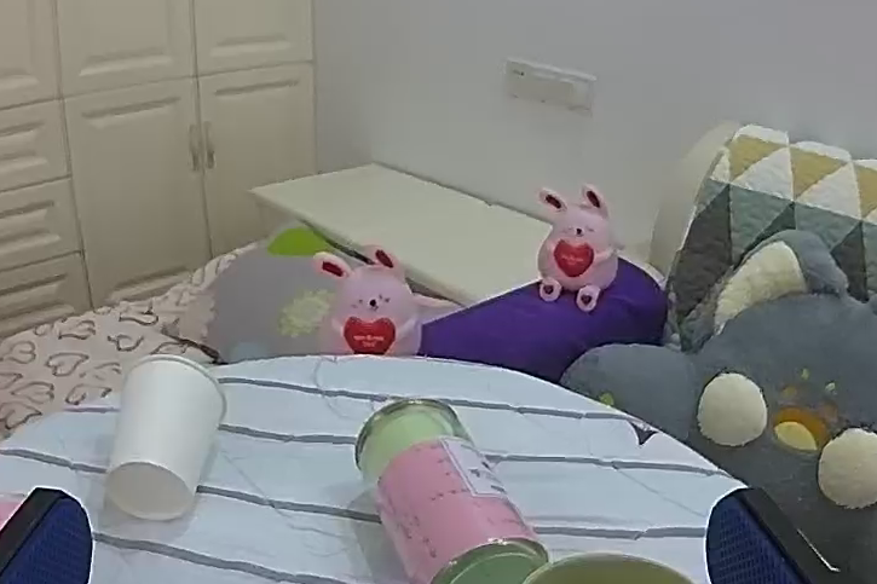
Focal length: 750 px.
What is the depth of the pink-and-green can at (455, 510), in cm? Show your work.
Real size ≈ 6.2 cm
Opposite edges: (392, 544), (501, 486)
Size in the image = √((501 - 392)² + (544 - 486)²) = 123 px
Distance = focal length · real size / size in the image = 750 · 6.2 / 123 = 37.8 cm
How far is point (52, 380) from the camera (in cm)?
135.0
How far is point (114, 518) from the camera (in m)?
0.414
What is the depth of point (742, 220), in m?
1.000
